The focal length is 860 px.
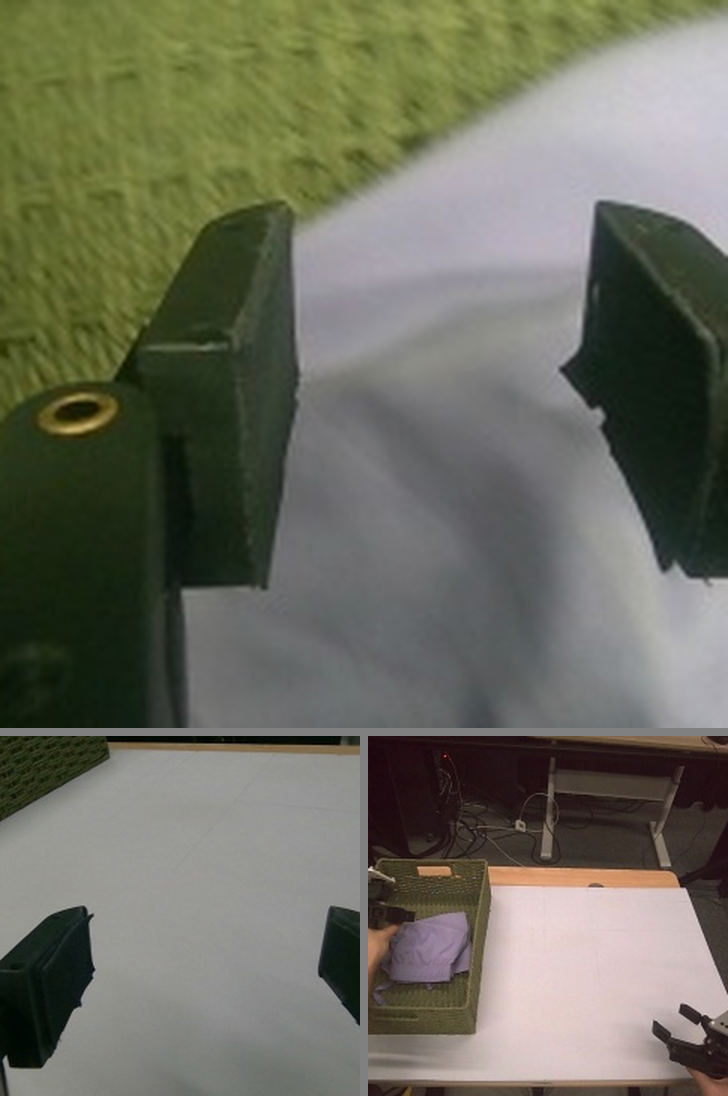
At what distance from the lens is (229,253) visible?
102 mm

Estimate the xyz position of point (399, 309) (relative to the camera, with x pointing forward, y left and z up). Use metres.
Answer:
(0.178, -0.008, 0.012)

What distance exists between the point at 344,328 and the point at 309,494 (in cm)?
3.4

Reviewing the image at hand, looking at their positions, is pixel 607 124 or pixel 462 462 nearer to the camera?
pixel 462 462

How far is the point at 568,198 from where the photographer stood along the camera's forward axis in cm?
18.8

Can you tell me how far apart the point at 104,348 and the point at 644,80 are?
13.5 cm

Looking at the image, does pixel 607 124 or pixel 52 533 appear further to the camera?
pixel 607 124

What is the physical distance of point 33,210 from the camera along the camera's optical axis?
7.13 inches

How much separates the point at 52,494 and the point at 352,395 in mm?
104

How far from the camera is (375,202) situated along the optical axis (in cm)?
18.5

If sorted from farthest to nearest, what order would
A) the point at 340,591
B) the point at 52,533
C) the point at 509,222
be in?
1. the point at 509,222
2. the point at 340,591
3. the point at 52,533

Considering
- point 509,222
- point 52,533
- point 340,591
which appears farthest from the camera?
point 509,222

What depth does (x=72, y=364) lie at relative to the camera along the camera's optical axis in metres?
0.175

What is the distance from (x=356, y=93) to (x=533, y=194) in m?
0.046

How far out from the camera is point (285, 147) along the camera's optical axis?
0.186m

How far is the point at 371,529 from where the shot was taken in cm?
16.6

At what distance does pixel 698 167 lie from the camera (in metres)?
0.192

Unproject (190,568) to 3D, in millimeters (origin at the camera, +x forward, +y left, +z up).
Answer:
(88, 17, -21)

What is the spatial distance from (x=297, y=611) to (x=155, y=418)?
0.305 feet

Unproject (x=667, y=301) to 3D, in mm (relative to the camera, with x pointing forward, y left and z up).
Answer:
(90, -32, 7)

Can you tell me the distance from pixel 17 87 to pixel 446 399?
113mm

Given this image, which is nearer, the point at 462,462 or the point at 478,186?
the point at 462,462

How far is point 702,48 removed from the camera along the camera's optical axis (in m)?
0.198
